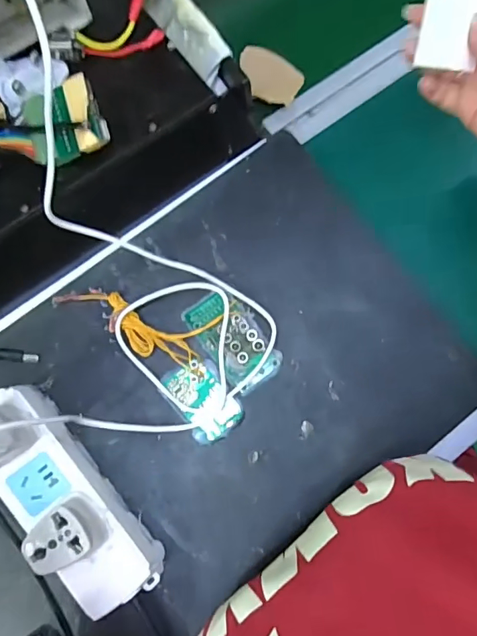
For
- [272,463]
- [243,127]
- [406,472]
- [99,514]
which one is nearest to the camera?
[406,472]

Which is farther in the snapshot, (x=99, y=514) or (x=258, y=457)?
(x=258, y=457)

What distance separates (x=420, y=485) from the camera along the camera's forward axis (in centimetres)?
25.7

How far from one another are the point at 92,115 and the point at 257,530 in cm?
31.0

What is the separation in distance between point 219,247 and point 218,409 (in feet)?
0.446

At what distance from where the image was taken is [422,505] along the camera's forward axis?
24.0cm

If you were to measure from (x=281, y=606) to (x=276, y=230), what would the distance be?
0.282 meters

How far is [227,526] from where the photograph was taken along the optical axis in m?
0.363

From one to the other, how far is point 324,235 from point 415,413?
16.7 centimetres

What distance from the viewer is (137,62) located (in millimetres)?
346

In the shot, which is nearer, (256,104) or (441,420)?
(441,420)

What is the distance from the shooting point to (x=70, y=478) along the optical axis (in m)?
0.342

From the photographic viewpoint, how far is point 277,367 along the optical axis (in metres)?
0.380

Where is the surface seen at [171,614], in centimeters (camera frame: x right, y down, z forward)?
(-4.9, 22.1, 34.7)

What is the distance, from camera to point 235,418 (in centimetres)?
37.6

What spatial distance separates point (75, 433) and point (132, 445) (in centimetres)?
4.5

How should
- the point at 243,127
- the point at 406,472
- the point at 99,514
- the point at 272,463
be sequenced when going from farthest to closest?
the point at 243,127, the point at 272,463, the point at 99,514, the point at 406,472

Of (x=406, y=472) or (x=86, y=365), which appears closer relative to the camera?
(x=406, y=472)

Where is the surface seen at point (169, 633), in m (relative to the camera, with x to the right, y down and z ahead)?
(-0.050, 0.235, 0.345)

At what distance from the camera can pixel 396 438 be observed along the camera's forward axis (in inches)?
14.18

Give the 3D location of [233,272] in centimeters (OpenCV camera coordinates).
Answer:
(-0.2, -3.8, 40.2)

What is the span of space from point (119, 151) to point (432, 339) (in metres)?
0.281

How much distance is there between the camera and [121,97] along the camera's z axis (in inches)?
13.34
